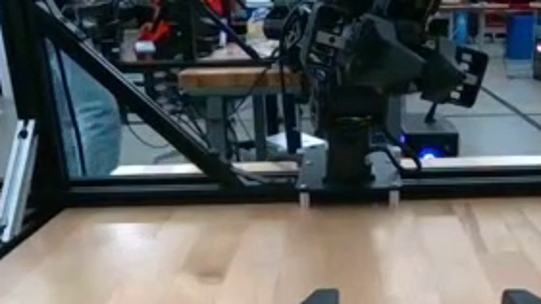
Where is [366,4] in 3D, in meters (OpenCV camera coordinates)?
(0.099, -0.147, 0.636)

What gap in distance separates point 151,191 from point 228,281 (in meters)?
0.256

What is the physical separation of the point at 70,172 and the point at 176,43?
1.486 m

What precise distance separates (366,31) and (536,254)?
263 millimetres

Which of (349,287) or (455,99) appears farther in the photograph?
(455,99)

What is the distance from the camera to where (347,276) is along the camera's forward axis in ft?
1.817

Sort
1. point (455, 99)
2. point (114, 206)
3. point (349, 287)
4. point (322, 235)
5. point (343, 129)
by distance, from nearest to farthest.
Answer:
point (349, 287)
point (455, 99)
point (322, 235)
point (343, 129)
point (114, 206)

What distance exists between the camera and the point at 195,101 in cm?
210.9

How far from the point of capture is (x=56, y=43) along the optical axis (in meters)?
0.754

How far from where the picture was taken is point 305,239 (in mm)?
643

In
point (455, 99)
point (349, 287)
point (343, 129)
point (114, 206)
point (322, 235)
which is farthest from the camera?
point (114, 206)

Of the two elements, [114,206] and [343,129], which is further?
[114,206]

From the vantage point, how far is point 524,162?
33.77 inches

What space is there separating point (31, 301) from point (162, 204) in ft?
0.819

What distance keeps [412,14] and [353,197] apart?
0.778 feet

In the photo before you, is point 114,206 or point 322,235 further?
point 114,206

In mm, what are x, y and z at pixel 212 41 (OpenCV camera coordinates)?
(-184, -374, 2238)

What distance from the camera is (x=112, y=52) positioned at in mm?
2164

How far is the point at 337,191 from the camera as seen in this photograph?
73.7cm

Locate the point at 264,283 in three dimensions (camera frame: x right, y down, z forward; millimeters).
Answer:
(-4, 116, 550)

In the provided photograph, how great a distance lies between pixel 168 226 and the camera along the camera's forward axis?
0.711 meters

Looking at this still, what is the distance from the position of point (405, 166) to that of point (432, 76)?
0.257 metres

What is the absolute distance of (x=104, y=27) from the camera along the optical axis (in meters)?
2.129
